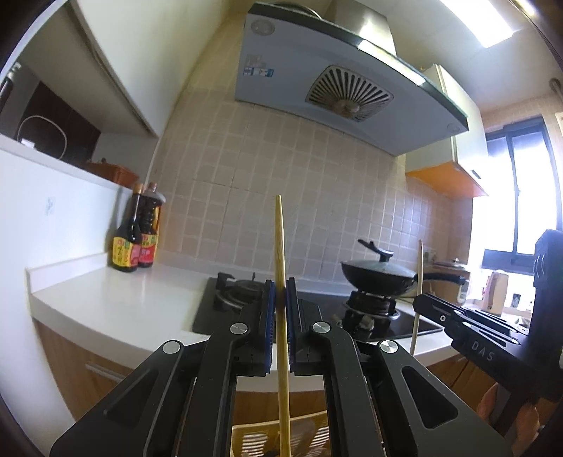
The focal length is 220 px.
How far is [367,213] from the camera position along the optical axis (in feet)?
3.314

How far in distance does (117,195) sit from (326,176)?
2.778 ft

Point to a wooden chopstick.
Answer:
(282,253)

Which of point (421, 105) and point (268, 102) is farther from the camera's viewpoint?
point (268, 102)

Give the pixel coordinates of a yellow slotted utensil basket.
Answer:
(253, 439)

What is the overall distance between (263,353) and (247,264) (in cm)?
82.0

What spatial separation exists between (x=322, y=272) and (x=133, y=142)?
1.027 metres

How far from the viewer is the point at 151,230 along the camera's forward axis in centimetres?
65.1

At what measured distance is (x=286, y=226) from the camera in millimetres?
911

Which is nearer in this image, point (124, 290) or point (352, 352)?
point (352, 352)

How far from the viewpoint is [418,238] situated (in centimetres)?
111.4

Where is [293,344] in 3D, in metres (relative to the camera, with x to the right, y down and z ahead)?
(0.005, 0.043, 0.076)

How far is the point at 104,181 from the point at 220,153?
49.4 cm

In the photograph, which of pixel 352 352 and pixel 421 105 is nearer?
pixel 352 352

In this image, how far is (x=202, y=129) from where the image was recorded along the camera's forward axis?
2.654 ft

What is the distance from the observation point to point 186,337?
0.314 meters

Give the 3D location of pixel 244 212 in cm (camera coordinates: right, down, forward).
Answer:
(-15.3, -8.8, 86.7)

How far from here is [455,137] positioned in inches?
28.48

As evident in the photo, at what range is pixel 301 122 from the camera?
0.913 metres
